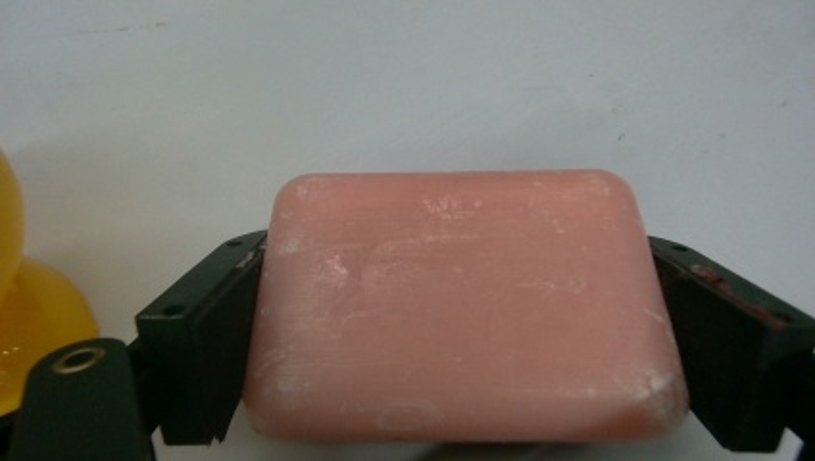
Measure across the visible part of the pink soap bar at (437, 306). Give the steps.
Real size ~ 7.1 cm
Endpoints: (258, 306), (664, 306)
Size in pixels = 664 - 258 = 406 px
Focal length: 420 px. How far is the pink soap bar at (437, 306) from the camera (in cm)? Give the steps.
Distance from the camera = focal length * real size / size in pixels = 420 * 7.1 / 406 = 7.3 cm
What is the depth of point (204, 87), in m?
0.14
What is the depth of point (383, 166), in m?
0.12
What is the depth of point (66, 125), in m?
0.14
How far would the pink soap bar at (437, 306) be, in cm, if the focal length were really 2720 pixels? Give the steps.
Distance from the camera = focal length * real size / size in pixels = 2720 * 7.1 / 406 = 47.6 cm
